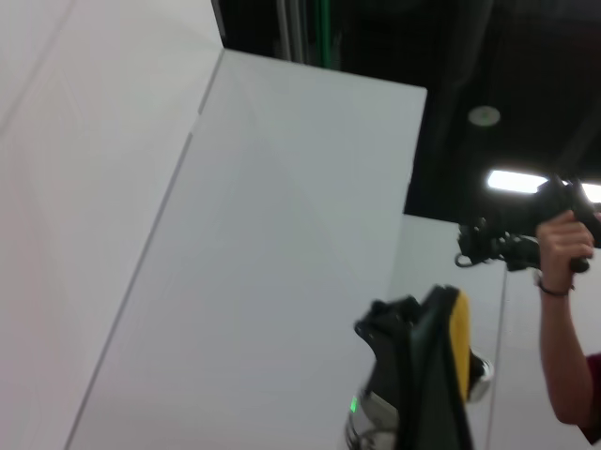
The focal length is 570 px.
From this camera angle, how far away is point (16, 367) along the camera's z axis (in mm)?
625

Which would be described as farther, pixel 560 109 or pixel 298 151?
pixel 560 109

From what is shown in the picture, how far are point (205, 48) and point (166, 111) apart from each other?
0.596 ft

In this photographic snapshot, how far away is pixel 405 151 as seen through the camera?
1.00 metres

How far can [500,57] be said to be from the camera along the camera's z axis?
10.087 feet

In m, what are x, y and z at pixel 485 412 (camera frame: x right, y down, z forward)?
(0.437, 0.424, 1.322)

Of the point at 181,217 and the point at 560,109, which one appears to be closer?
the point at 181,217

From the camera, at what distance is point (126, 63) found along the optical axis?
0.80 m

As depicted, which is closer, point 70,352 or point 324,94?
point 70,352

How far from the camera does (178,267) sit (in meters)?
0.86

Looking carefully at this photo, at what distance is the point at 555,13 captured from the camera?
9.093 feet

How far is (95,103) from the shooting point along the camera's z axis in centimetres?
72.6

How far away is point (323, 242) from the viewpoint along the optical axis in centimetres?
90.0

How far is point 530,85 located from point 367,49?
3.088ft

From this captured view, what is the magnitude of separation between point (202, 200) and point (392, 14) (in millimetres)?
2303

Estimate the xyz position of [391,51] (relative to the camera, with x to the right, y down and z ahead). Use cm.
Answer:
(52.3, -95.6, 310.8)

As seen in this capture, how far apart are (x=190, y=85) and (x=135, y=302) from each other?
0.39 metres

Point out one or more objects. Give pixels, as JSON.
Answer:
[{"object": "towel", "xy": [457, 328]}]
